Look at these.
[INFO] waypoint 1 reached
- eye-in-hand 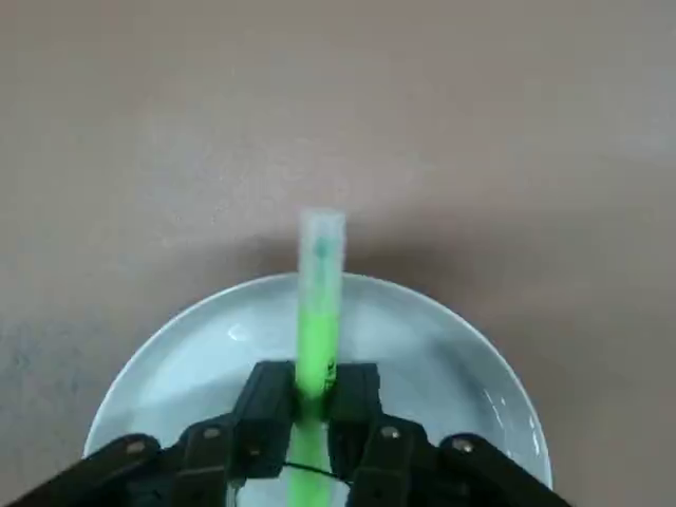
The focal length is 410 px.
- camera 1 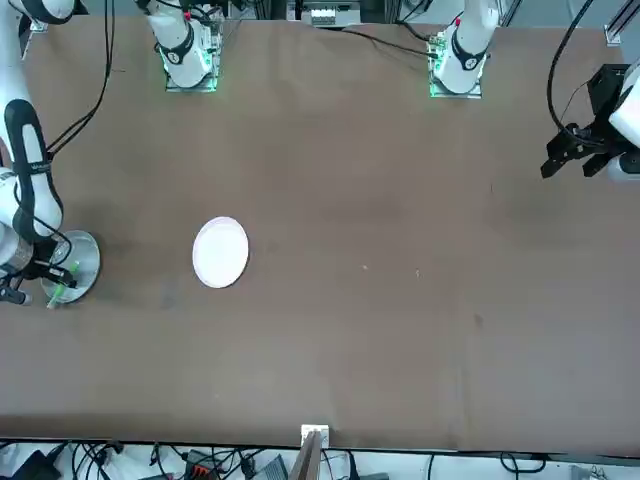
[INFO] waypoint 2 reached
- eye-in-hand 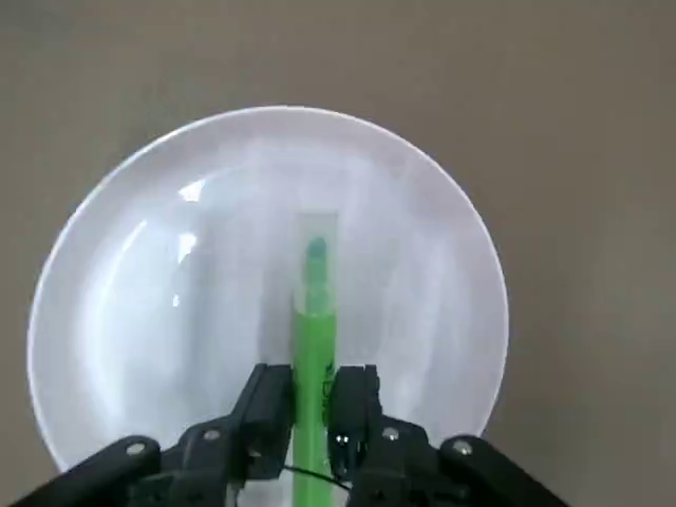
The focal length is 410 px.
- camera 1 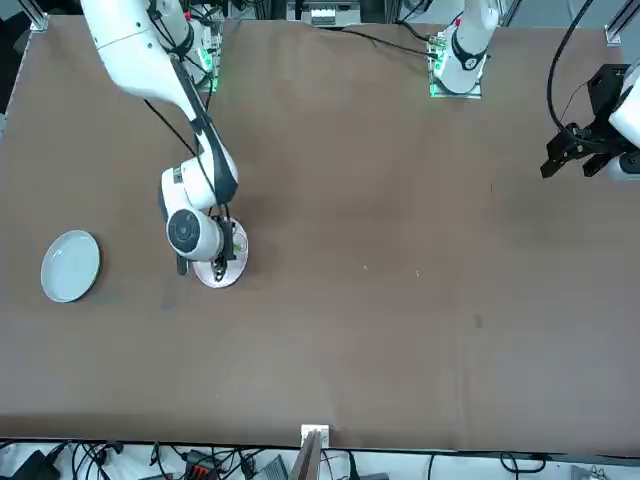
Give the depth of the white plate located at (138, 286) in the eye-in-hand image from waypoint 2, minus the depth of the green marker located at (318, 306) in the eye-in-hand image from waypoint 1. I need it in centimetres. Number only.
2.3
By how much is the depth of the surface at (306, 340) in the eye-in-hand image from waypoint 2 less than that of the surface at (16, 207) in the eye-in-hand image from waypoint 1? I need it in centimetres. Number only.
3.8
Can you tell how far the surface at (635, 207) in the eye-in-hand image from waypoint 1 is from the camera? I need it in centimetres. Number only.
17.8
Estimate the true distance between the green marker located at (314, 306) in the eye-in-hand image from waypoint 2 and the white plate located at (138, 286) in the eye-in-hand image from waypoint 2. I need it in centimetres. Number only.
7.1
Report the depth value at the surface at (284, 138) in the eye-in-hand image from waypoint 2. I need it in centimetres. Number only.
15.7
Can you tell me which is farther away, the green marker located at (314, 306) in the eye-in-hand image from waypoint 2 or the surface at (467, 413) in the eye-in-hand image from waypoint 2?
surface at (467, 413) in the eye-in-hand image from waypoint 2
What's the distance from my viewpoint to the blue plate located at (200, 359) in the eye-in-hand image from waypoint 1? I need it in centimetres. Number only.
16.7
